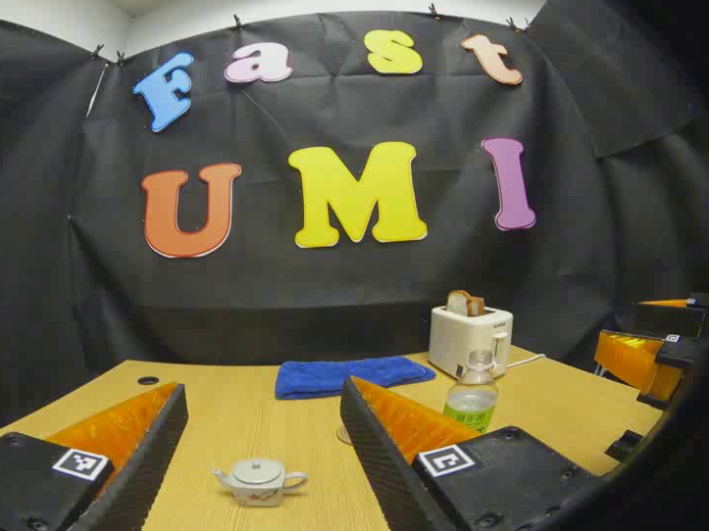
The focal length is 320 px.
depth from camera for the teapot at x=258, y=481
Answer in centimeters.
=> 23.5 cm
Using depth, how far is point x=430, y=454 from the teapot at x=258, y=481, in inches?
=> 10.4 in
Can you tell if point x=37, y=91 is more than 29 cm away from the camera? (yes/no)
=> yes
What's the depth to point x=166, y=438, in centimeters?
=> 9.1 cm
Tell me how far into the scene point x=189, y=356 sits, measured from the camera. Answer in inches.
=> 29.7 in
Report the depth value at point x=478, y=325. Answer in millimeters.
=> 588 mm
